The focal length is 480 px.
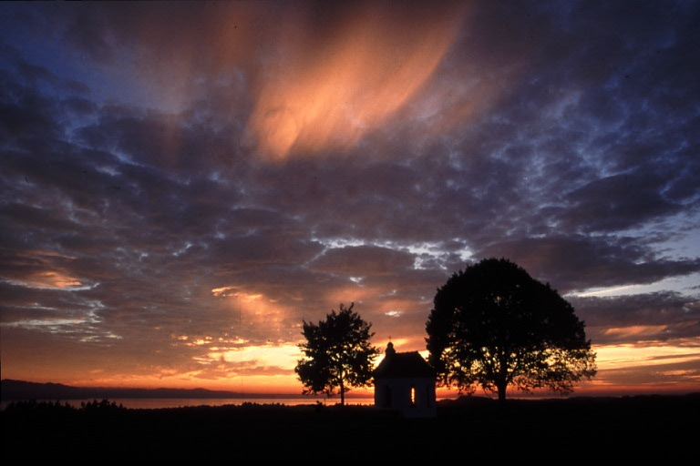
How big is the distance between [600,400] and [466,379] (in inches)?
1063

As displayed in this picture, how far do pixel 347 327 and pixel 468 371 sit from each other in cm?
1508

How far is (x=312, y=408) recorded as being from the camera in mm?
50594

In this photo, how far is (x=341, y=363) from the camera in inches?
2151

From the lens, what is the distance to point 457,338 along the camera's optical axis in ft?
152

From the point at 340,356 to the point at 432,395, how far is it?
12.2 m

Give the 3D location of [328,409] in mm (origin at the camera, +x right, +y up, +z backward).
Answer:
(-2116, -17422, -47375)

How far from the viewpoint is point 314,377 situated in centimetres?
5375

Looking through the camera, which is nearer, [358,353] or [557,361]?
[557,361]

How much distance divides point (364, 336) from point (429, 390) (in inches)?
444

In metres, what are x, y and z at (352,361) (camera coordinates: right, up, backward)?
(0.26, -14.62, -54.38)

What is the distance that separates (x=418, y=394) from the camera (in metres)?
46.2

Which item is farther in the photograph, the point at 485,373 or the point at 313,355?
the point at 313,355

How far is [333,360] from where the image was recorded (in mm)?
54656

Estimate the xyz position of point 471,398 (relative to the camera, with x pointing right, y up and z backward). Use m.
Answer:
(16.98, -23.09, -66.94)

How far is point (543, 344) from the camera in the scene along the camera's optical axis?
146ft

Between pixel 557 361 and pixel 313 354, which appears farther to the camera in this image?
pixel 313 354

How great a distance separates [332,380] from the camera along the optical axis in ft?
178

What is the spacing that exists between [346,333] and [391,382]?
9.28 meters

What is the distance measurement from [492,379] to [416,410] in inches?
305

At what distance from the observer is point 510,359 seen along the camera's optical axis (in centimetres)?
4481
